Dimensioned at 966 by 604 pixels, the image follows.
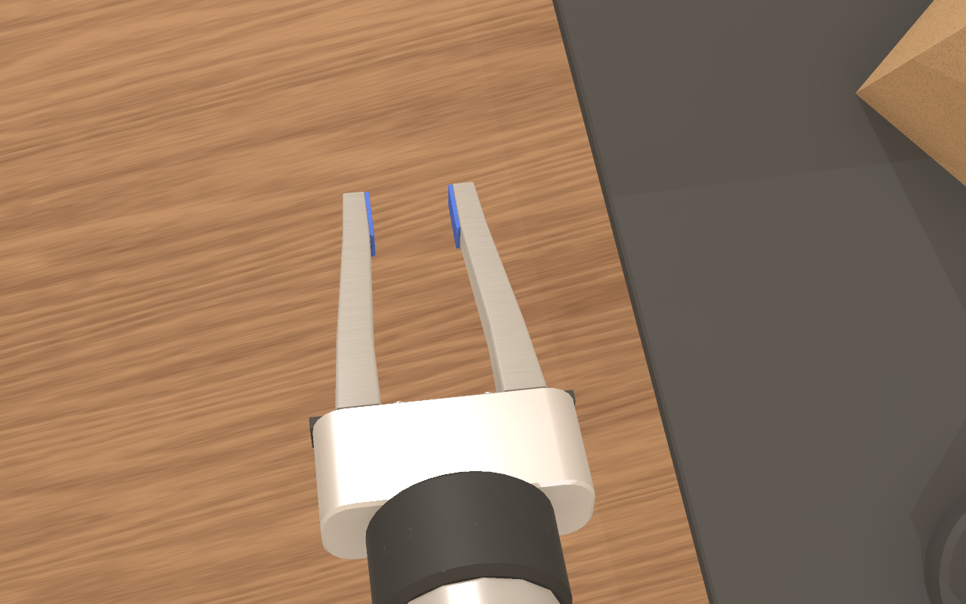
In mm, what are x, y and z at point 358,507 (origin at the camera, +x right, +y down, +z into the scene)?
(-44, 73, 505)

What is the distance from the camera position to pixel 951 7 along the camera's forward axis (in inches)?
28.36

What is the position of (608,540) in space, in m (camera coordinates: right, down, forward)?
(0.132, 0.250, 1.496)

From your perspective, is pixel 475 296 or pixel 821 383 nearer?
pixel 475 296

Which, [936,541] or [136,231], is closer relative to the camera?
[936,541]

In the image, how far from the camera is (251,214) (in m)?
1.501

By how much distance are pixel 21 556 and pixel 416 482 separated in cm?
110.9

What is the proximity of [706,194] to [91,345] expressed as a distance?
87.8 cm

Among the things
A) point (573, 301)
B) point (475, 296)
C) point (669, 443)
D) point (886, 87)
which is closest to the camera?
point (475, 296)

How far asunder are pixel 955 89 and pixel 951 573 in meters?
0.266

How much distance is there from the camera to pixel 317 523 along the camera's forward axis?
149.7cm

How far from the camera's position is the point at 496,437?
0.525 metres

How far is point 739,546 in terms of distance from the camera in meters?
0.814

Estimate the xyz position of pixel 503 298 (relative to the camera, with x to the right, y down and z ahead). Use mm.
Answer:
(9, -1, 585)

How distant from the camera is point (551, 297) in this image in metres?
1.499

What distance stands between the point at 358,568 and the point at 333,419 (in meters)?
0.998

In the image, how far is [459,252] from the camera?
149.9 cm

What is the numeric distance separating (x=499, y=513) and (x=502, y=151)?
104.1cm

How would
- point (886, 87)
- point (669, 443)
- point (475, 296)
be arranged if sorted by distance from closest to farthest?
point (475, 296) → point (886, 87) → point (669, 443)

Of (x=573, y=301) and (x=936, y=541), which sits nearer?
(x=936, y=541)

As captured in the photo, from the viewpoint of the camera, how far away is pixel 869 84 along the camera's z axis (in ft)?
2.591

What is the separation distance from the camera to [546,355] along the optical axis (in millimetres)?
1498

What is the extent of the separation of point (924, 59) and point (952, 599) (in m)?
0.296
